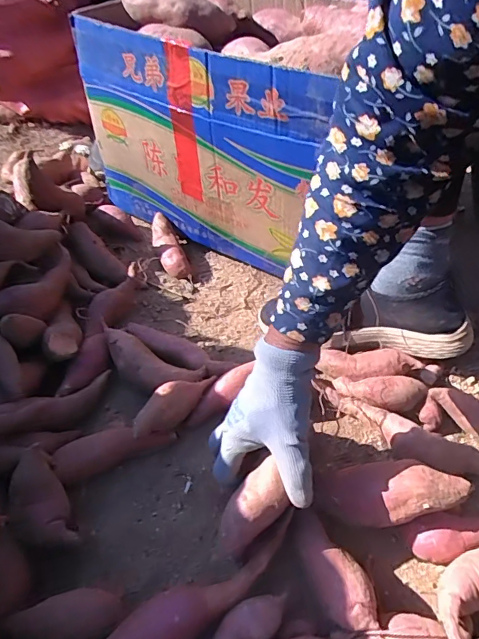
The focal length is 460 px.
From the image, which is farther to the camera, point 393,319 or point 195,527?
point 393,319

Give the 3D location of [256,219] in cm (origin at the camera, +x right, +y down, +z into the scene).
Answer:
(2.3, -13.2, 60.3)

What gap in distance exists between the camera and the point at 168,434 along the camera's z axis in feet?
1.54

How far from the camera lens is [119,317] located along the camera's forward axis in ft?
1.99

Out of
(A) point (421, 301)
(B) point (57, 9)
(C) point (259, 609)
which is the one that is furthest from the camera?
(B) point (57, 9)

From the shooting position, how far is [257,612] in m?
0.34

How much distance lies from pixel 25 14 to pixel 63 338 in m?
0.79

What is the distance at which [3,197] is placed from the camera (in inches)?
23.37

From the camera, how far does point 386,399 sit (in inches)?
18.45

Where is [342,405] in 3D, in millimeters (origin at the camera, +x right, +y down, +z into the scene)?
(112, 93, 489)

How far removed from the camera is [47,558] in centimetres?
37.7

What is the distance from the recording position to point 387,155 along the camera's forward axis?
0.913 feet

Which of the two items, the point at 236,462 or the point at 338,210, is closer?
the point at 338,210

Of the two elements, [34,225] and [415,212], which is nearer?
[415,212]

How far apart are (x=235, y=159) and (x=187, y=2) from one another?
0.824 ft

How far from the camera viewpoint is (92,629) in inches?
13.52

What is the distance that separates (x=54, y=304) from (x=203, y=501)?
0.31 metres

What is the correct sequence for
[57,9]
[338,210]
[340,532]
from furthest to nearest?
[57,9], [340,532], [338,210]

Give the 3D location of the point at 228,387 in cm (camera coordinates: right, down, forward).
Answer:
(-1.1, 7.3, 48.6)

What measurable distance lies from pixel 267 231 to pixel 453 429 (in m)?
0.33

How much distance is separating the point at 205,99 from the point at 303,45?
0.422 feet

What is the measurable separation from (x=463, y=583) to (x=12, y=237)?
22.74 inches

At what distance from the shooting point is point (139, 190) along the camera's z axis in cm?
73.2
